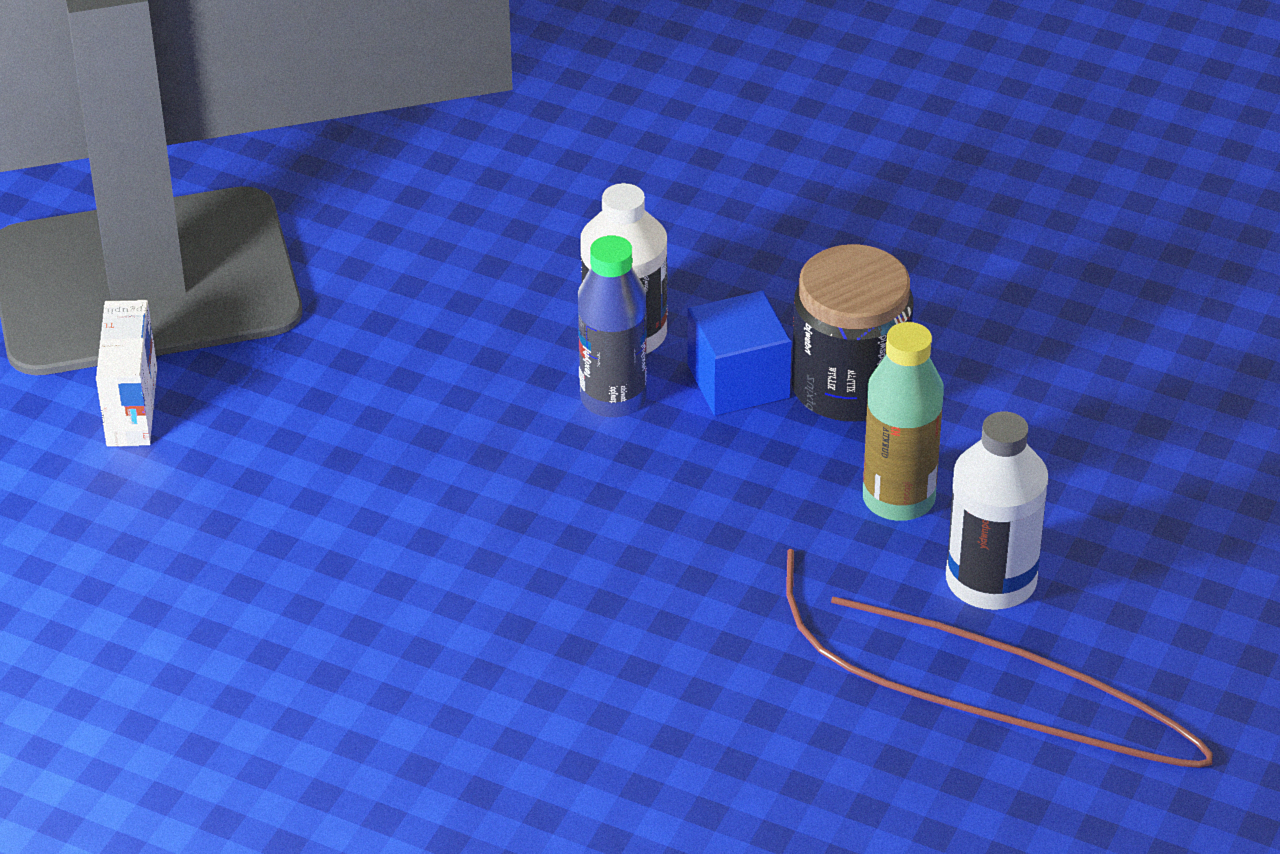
(1) Find the distance between the bottle at (903,427) and the camera. In meters, please.
Solution: 2.36 m
(2) Find the distance between the monitor at (184,91) and the camera. In meters, please.
Solution: 2.49 m
(3) Find the distance between the block at (739,352) and the camera. In meters, please.
Solution: 2.46 m
(4) Find the distance between the spot at pixel (577,213) and the camera. In meters, please.
Solution: 2.66 m
(5) Find the distance between the spot at pixel (178,753) and the camera. In meters, please.
Solution: 2.27 m
(6) Find the distance between the spot at pixel (583,376) and the camera. In meters, please.
Solution: 2.49 m
